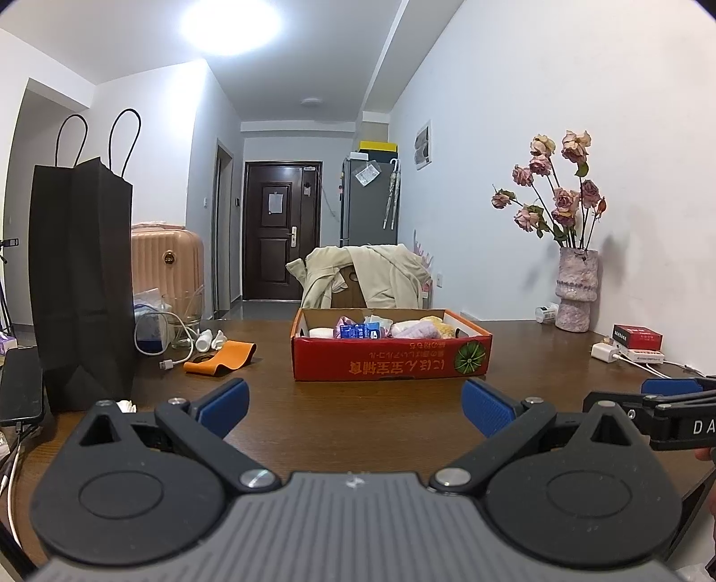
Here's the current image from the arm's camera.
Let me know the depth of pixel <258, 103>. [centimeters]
358.1 centimeters

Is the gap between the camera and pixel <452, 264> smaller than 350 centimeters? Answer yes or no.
Yes

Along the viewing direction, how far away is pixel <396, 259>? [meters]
1.399 meters

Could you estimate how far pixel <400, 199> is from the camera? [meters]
3.156 meters

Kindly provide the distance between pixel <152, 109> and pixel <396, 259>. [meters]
2.781 meters

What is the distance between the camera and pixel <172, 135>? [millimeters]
2408 millimeters

